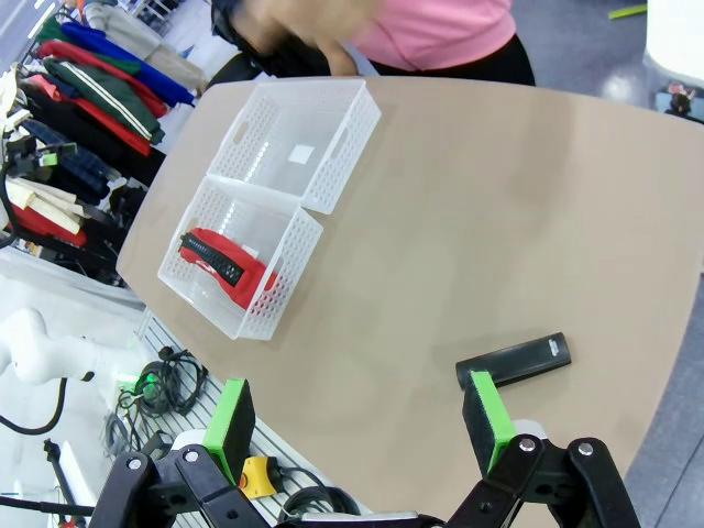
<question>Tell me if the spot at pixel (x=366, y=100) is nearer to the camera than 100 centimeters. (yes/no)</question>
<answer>Yes.</answer>
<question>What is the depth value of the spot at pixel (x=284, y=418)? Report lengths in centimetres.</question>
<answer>53.6</answer>
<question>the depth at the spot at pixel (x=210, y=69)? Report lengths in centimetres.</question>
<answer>356.8</answer>
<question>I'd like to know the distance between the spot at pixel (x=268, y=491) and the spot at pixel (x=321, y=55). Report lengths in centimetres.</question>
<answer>212.5</answer>
